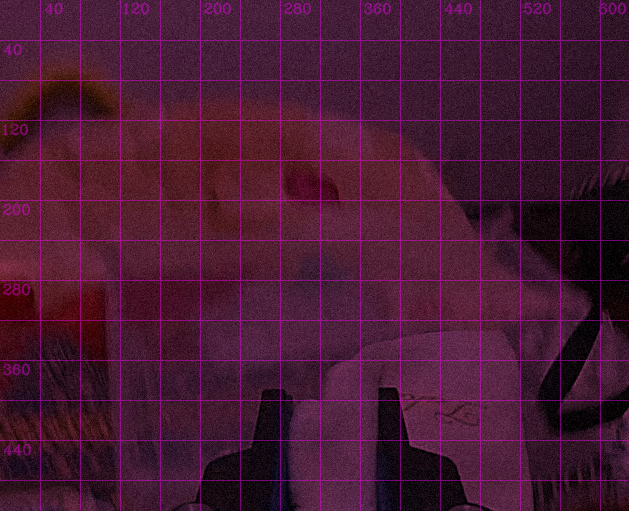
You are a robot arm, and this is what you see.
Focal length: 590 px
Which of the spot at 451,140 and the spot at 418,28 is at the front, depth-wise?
Looks like the spot at 418,28.
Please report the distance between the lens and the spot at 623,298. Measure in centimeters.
17.5cm.
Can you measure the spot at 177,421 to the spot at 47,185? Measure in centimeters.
approx 56.9cm
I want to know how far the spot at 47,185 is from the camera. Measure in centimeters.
I'd estimate 75.0cm.
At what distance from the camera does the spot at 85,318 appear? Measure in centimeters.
The depth is 47.5cm.
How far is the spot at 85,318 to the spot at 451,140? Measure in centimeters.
Approximately 169.9cm.
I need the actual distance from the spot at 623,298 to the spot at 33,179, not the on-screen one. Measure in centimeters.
It's about 78.2cm.
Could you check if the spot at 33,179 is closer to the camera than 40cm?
Nope
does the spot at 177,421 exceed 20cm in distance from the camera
Yep
